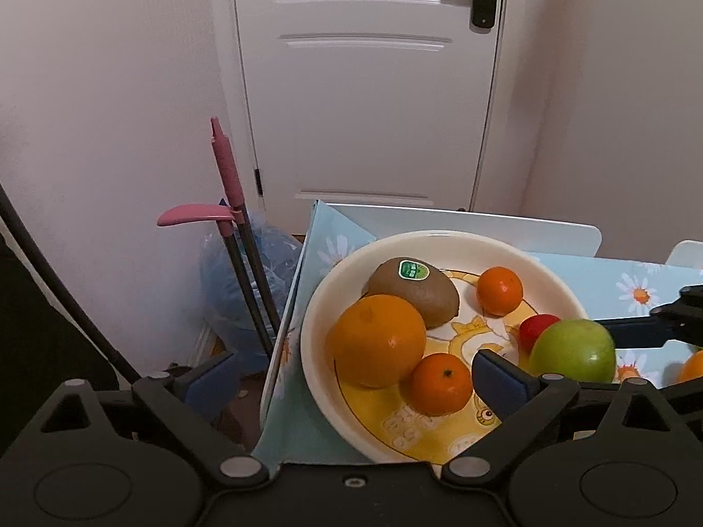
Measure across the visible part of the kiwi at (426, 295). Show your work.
Actual size: about 6.5 cm
Edges: (378, 267), (457, 313)
Apparent size = sqrt((457 - 378)^2 + (313 - 267)^2) = 91 px
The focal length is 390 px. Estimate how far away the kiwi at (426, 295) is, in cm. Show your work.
Depth = focal length * actual size / apparent size = 390 * 6.5 / 91 = 27.9 cm
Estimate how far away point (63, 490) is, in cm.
4.2
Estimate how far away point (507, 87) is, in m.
1.021
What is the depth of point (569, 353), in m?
0.177
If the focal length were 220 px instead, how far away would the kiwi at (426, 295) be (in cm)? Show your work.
Depth = focal length * actual size / apparent size = 220 * 6.5 / 91 = 15.7 cm
